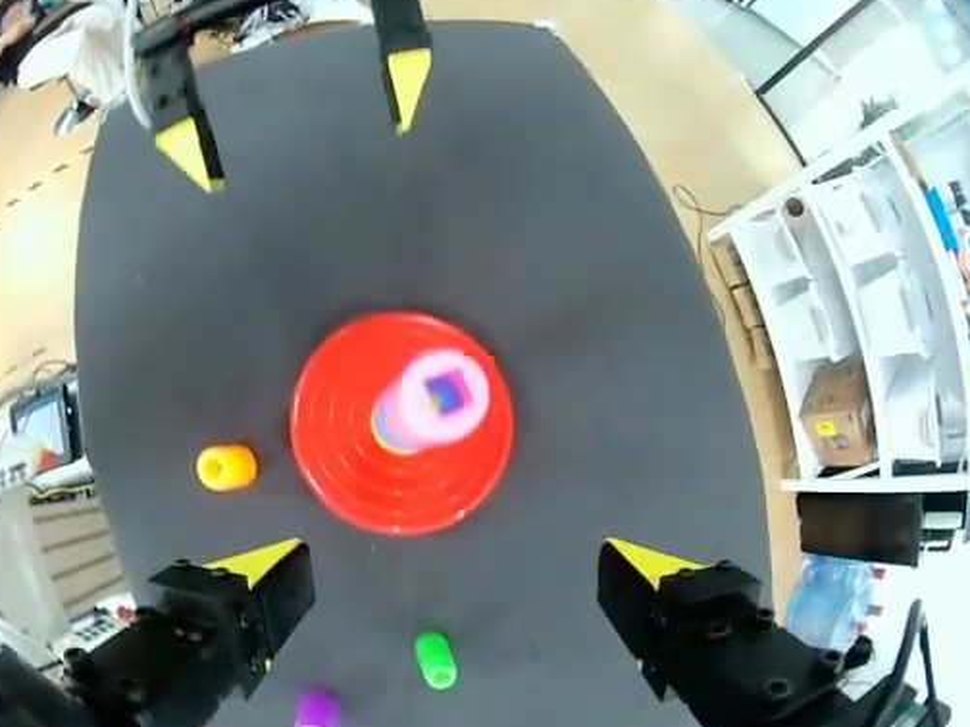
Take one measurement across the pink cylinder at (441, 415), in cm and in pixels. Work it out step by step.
Actual size ~ 3.4 cm
Endpoints: (402, 376), (463, 437)
Apparent size = sqrt((463 - 402)**2 + (437 - 376)**2) = 86 px
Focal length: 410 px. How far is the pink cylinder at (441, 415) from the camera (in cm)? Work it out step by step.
Distance = focal length * actual size / apparent size = 410 * 3.4 / 86 = 16.2 cm
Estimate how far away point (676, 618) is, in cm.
6.6
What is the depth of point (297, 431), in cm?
27.8
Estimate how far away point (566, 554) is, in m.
0.34
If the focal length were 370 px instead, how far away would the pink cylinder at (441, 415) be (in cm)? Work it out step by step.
Distance = focal length * actual size / apparent size = 370 * 3.4 / 86 = 14.6 cm
